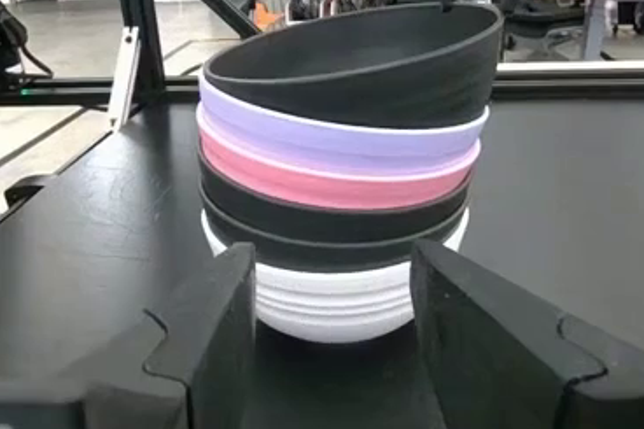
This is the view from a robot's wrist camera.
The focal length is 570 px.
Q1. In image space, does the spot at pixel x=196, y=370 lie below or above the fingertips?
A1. below

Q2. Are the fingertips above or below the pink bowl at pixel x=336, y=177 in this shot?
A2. below

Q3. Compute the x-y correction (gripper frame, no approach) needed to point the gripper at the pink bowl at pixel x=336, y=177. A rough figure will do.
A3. right by 15 millimeters and down by 33 millimeters

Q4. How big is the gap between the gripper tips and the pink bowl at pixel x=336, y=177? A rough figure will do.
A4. about 135 millimeters

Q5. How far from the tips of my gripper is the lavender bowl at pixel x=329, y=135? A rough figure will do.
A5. about 129 millimeters

